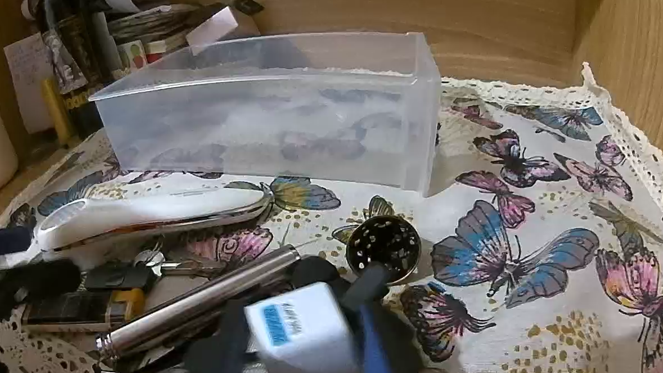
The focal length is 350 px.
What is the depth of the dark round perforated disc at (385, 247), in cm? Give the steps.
Real size: about 3.4 cm
Opposite edges: (349, 238), (419, 257)
Apparent size = sqrt((419 - 349)^2 + (257 - 238)^2) = 73 px
Distance from the camera = focal length * real size / apparent size = 350 * 3.4 / 73 = 16.3 cm
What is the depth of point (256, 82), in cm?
19.5
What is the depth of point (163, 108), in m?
0.22
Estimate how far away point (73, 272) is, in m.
0.15
